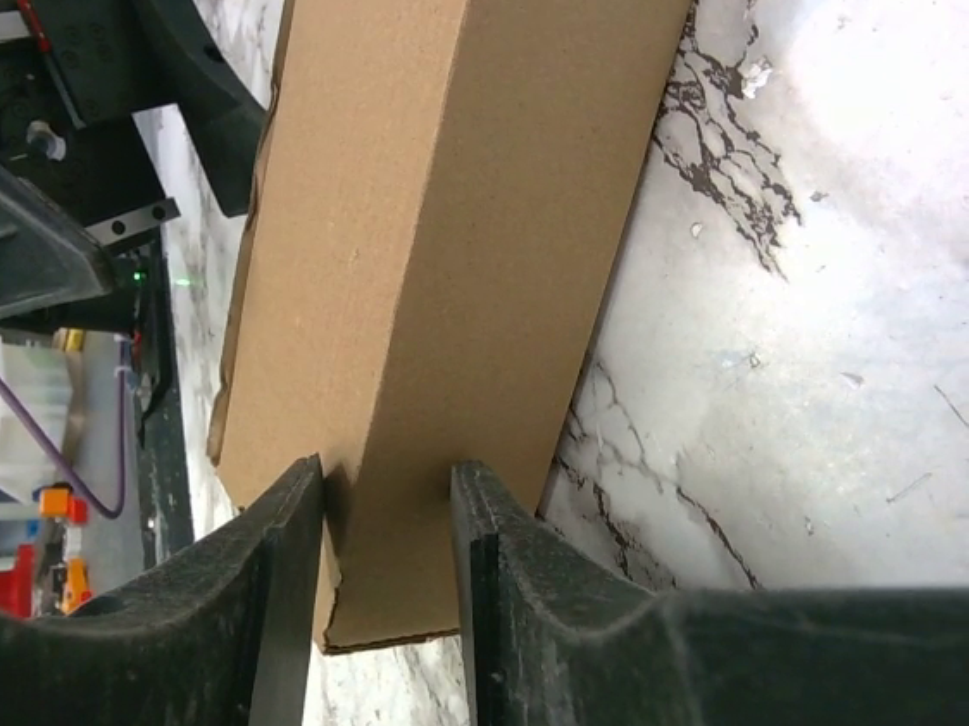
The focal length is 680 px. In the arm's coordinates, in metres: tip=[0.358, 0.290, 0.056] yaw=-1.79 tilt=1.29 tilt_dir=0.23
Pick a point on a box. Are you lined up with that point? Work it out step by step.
Box: pixel (457, 137)
Spot straight below the gripper: (389, 469)
Offset right in the picture ≈ 0.035 m
Offset up in the picture ≈ 0.060 m
Picture right, in the arm's axes = (cos(yaw), sin(yaw)) = (cos(-1.79), sin(-1.79)) = (-0.217, -0.976)
Picture up, in the arm's axes = (-sin(yaw), cos(yaw)) = (0.976, -0.217)
Move = offset right × picture right + offset up × picture up = 0.035 × (-0.217, -0.976) + 0.060 × (0.976, -0.217) = (0.051, -0.047) m
New position = tip + move = (0.358, 0.290) + (0.051, -0.047) = (0.409, 0.243) m
Distance to move = √(0.051² + (-0.047)²) = 0.069 m
Lined up (within 0.02 m)? 0.069 ≥ 0.02, so no
